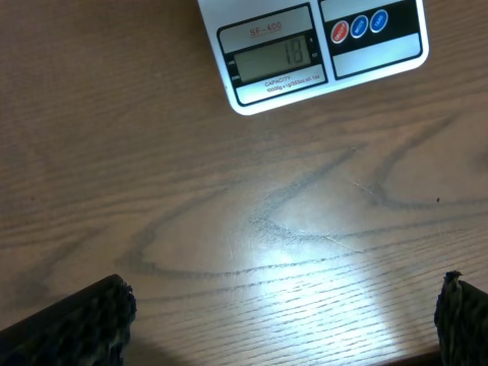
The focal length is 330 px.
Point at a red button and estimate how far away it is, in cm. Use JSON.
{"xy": [341, 28], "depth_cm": 23.2}
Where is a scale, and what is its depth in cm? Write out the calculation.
Position in the image: (300, 49)
Edge pixels: (216, 57), (426, 57)
Span in pixels = 426 - 216 = 210 px
Physical span: about 15.2 cm
Depth = focal length * physical span / span in pixels = 330 * 15.2 / 210 = 23.9 cm
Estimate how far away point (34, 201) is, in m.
0.261
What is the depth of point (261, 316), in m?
0.284
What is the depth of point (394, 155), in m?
0.267
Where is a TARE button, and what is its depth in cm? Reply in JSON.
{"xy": [361, 21], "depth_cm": 23.1}
